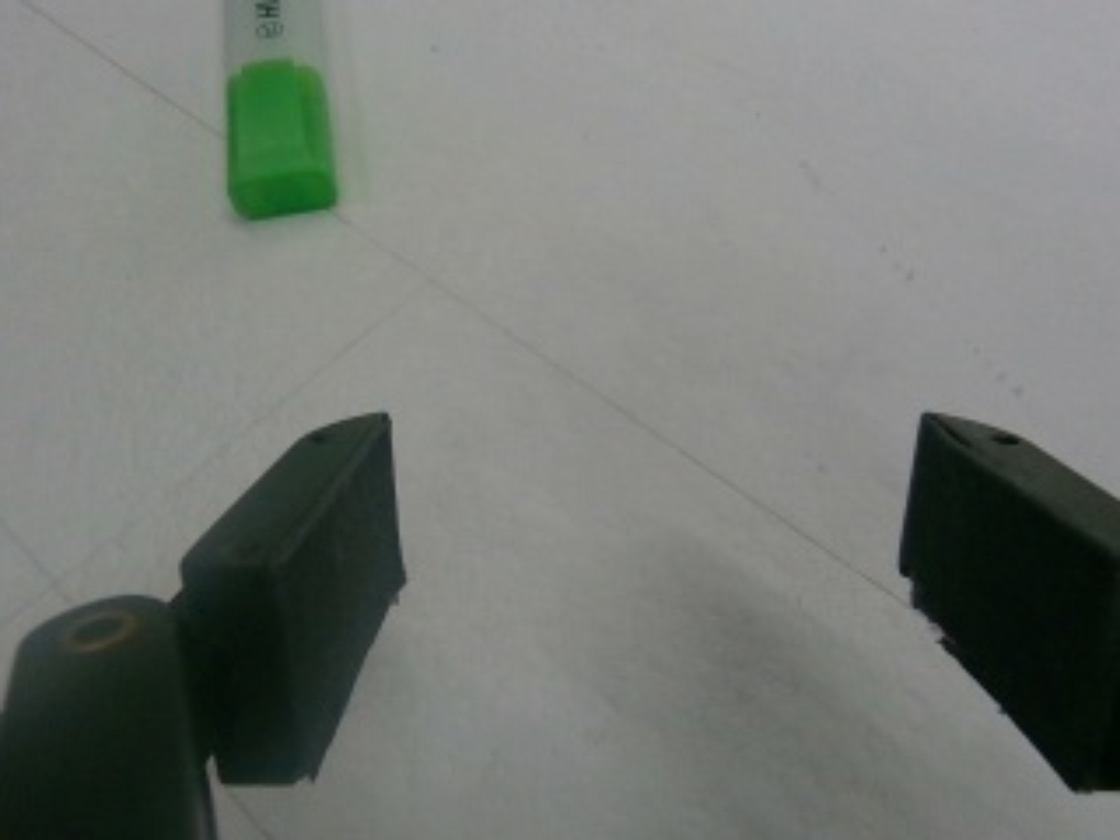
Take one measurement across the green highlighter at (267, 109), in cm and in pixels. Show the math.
True span ~ 2.3 cm
Edge pixels: (227, 110), (328, 108)
Span in the image = sqrt((328 - 227)**2 + (110 - 108)**2) = 101 px
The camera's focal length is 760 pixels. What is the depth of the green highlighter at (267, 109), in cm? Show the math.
Distance from the camera = focal length * true span / span in the image = 760 * 2.3 / 101 = 17.3 cm
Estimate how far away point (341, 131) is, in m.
0.198
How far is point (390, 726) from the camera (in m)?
0.123
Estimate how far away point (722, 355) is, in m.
0.163
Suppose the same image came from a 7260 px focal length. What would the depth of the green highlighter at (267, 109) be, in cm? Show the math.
Distance from the camera = focal length * true span / span in the image = 7260 * 2.3 / 101 = 165.3 cm
